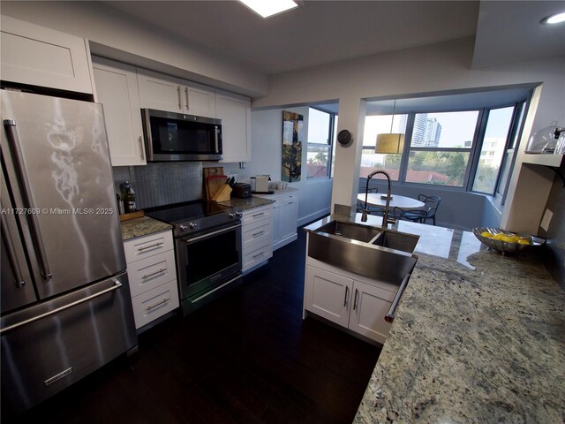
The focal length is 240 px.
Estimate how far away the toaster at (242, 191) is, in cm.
311.9
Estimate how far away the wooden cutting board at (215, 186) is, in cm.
293.4
